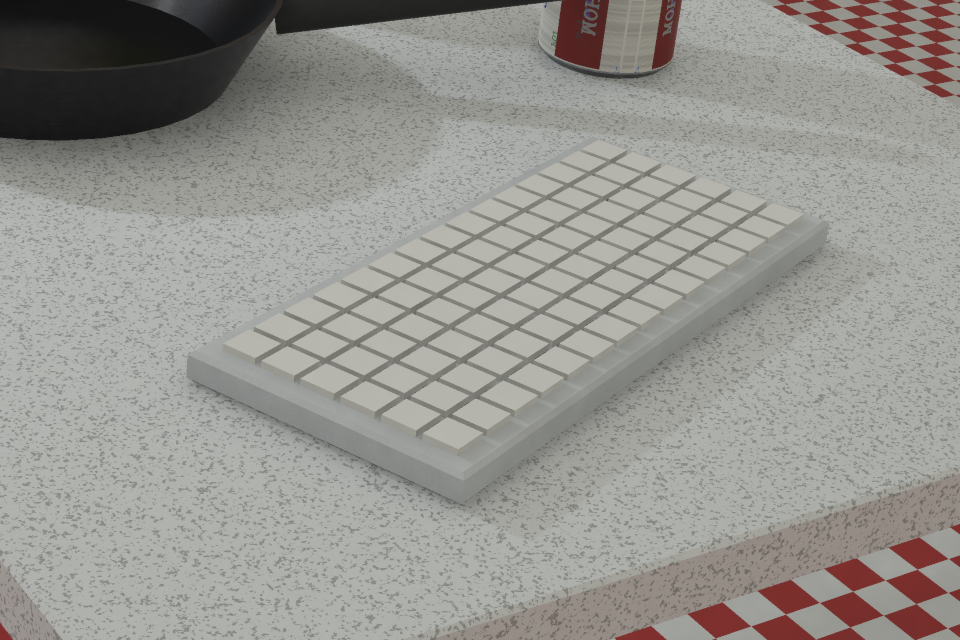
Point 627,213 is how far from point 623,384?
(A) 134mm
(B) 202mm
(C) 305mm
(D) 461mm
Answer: (A) 134mm
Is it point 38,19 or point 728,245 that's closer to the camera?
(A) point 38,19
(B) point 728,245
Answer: (B) point 728,245
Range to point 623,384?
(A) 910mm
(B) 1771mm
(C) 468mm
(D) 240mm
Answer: (A) 910mm
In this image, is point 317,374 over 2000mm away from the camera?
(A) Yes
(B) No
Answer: (B) No
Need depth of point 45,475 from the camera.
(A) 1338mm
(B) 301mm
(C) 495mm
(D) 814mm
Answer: (D) 814mm
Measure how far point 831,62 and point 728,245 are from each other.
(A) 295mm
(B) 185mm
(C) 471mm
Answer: (A) 295mm
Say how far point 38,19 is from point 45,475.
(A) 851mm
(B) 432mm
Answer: (B) 432mm
